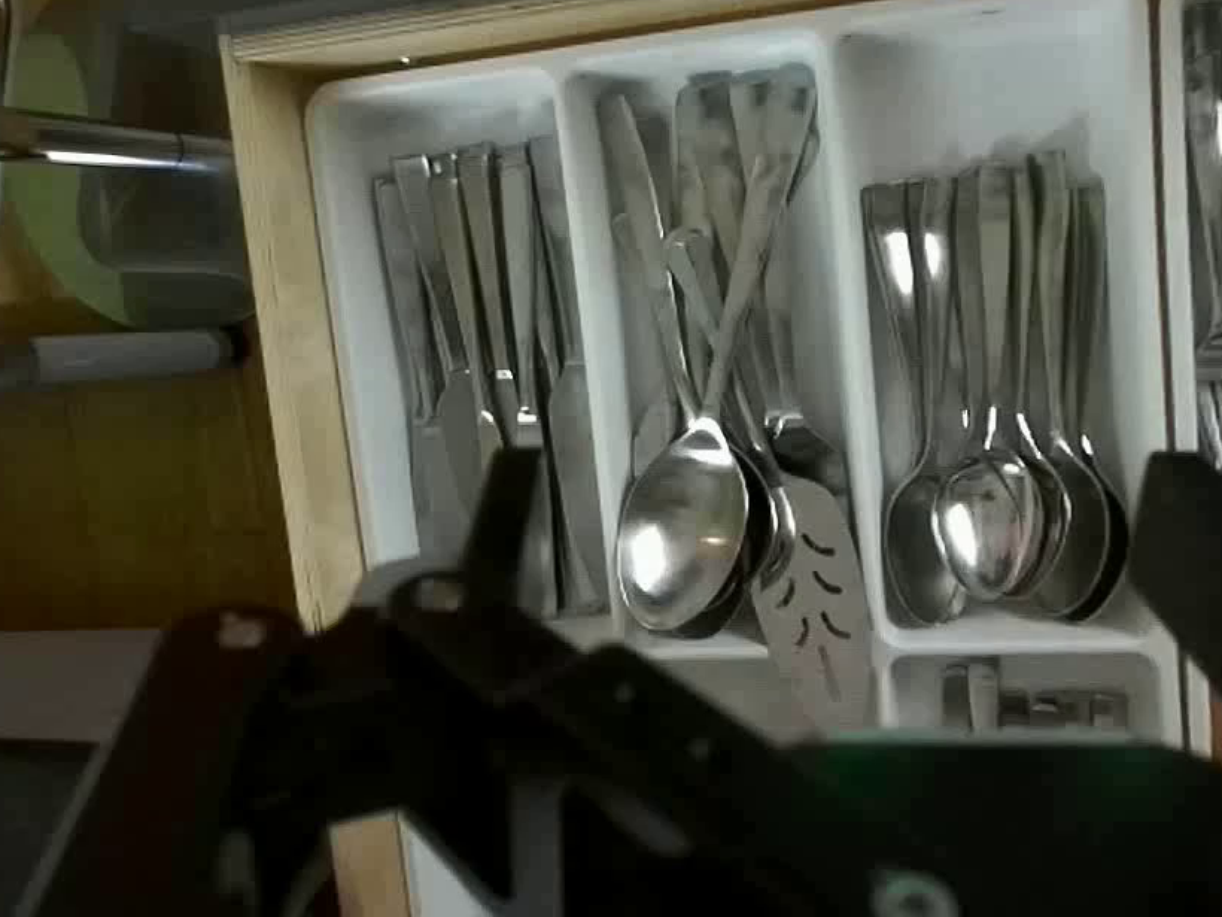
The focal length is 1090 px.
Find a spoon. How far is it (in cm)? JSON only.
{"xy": [926, 583], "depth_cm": 48.0}
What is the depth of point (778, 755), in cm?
8.7
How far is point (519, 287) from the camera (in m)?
0.529
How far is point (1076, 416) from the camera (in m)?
0.477
